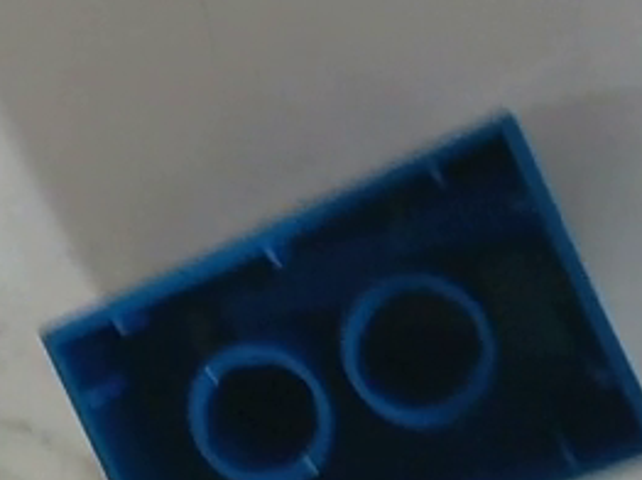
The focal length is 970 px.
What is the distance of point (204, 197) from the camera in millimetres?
110

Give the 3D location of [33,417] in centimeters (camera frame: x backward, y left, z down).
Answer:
(-11.6, 3.5, 2.2)

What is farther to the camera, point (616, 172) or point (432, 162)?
point (616, 172)

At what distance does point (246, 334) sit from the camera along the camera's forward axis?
3.74 inches

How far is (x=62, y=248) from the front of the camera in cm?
11.3

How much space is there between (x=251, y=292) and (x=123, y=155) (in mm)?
27

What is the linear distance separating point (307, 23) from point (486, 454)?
49 mm

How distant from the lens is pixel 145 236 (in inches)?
4.38

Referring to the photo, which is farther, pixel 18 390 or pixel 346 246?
pixel 18 390

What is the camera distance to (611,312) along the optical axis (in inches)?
4.12

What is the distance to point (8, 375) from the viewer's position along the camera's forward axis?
0.379ft

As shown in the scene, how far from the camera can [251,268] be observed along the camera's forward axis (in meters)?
0.093

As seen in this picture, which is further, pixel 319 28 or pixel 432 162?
pixel 319 28

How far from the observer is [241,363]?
89 mm

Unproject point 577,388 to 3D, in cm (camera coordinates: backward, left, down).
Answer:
(-10.0, -2.5, 1.5)

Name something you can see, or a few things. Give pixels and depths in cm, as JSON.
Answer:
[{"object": "smooth blue plastic lego", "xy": [356, 363], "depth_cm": 8.7}]

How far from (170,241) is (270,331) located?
2.3 centimetres
